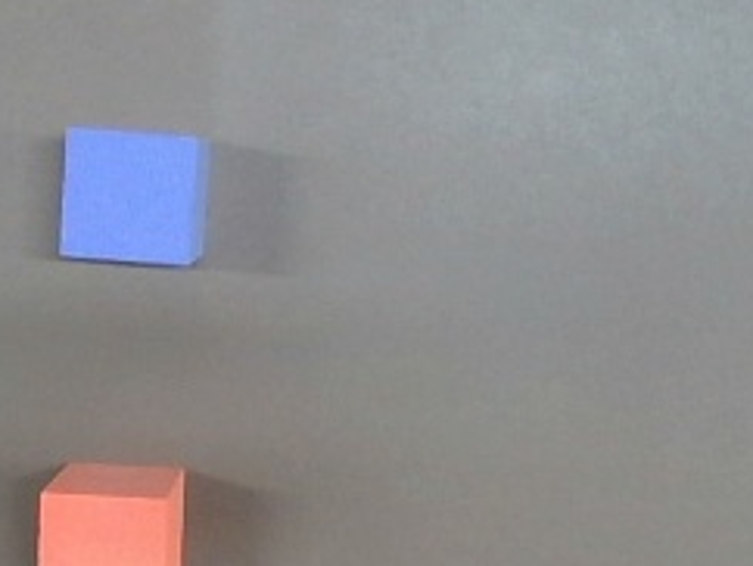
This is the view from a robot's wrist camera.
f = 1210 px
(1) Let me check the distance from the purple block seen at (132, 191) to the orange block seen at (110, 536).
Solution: 6.6 in
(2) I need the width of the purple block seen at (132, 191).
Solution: 2.7 in
